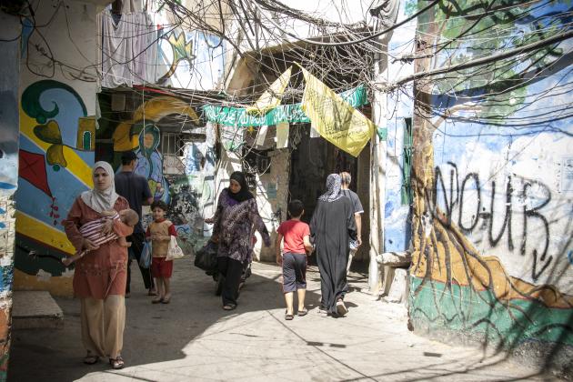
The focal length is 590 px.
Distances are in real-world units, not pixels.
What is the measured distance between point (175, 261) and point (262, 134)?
3193mm

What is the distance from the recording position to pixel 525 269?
5.24 metres

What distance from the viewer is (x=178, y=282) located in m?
9.65

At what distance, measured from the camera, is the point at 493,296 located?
5.53 metres

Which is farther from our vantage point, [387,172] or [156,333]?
[387,172]

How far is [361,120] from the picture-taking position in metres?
8.52

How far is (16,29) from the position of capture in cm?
404

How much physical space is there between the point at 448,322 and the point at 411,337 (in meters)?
0.57

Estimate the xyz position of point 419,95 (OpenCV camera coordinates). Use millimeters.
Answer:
(1447, -1042, 6414)

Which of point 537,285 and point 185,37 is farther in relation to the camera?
point 185,37

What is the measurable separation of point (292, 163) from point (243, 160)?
1.08m

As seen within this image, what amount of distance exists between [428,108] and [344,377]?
2.96 m

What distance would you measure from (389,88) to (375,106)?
1419mm

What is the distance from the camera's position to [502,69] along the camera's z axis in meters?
5.53

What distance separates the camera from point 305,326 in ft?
22.5

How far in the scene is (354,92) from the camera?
894 cm

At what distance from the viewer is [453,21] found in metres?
6.05

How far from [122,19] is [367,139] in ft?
19.9

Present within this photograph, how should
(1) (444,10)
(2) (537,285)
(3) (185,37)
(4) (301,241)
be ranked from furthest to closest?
(3) (185,37)
(4) (301,241)
(1) (444,10)
(2) (537,285)

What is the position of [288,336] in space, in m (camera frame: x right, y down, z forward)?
(0.02, 1.57, 6.38)

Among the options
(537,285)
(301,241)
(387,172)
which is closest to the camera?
(537,285)

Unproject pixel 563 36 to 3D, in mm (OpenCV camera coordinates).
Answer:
(2108, -1174, 4496)

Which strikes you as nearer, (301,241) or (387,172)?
(301,241)
